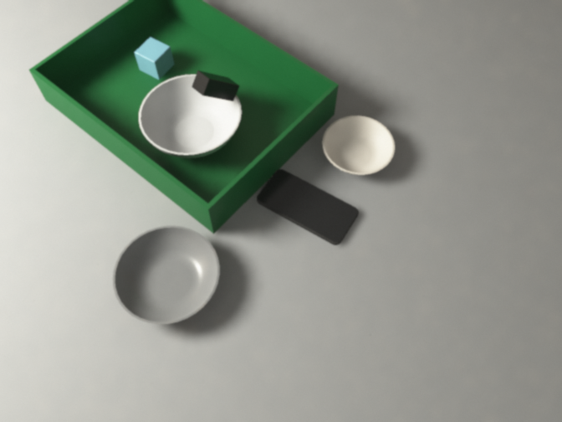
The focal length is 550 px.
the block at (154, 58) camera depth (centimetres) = 94
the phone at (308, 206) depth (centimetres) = 84
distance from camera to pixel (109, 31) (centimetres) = 96
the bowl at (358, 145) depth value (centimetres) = 90
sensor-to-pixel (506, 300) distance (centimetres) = 78
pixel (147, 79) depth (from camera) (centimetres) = 97
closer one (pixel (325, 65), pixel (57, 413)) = pixel (57, 413)
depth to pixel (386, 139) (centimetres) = 89
